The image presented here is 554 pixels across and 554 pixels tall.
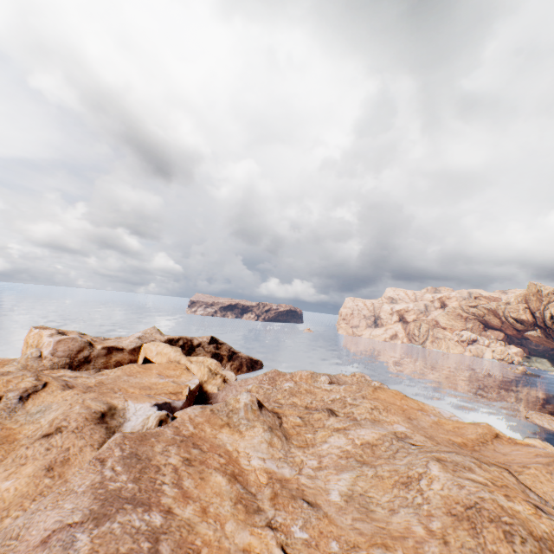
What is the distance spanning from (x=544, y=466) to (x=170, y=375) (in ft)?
135

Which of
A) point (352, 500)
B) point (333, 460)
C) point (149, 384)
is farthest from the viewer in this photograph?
point (149, 384)

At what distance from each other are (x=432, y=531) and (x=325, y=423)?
526 inches

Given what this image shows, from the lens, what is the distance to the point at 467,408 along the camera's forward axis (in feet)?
224

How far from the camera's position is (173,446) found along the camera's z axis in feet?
61.3

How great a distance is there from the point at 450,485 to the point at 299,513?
8.84m

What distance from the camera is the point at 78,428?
1947 cm

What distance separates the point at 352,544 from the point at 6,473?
2099 centimetres

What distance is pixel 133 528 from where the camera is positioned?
11.8 metres

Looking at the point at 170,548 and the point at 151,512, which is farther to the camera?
the point at 151,512

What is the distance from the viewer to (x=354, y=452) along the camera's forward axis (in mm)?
21359

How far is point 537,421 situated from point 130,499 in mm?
86230

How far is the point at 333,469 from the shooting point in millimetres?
19547

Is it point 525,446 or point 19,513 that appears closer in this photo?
point 19,513

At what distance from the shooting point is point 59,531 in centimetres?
1139

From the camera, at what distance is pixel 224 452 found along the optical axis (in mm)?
20078

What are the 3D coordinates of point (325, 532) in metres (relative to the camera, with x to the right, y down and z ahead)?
(2.55, 13.35, 14.45)

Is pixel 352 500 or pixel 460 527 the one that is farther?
pixel 352 500

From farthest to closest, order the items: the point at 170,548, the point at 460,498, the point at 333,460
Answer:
1. the point at 333,460
2. the point at 460,498
3. the point at 170,548

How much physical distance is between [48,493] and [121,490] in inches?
221

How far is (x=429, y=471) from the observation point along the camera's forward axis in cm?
1734

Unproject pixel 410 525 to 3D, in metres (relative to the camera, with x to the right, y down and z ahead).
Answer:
(7.00, 13.03, 14.50)

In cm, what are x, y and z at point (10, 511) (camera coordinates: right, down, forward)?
(-1397, 1229, 1454)
